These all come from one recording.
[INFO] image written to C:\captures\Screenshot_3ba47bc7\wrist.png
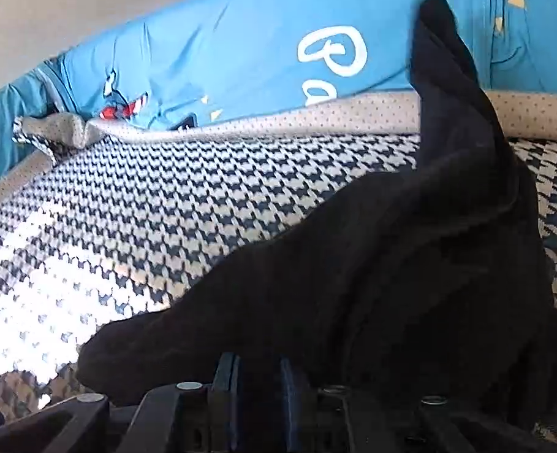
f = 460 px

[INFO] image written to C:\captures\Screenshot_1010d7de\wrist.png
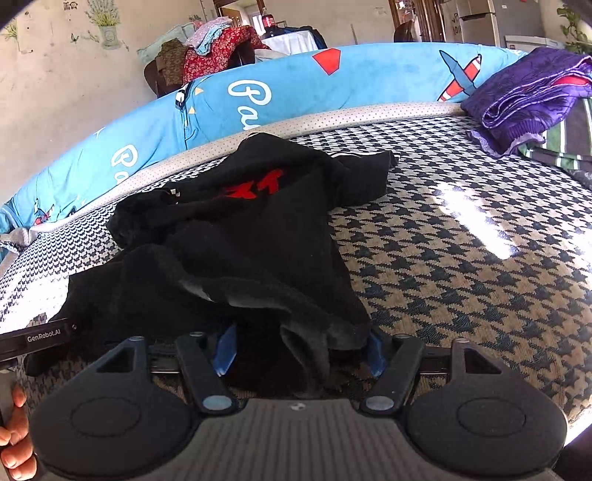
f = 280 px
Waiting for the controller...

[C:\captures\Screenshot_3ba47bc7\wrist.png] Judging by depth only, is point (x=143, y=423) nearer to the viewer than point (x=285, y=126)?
yes

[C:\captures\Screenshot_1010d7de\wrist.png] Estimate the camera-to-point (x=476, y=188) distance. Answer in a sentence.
It's roughly 0.249 m from the lens.

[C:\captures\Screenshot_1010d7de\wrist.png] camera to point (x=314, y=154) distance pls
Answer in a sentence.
I'd say 0.281 m.

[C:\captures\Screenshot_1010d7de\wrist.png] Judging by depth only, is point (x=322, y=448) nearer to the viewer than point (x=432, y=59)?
yes

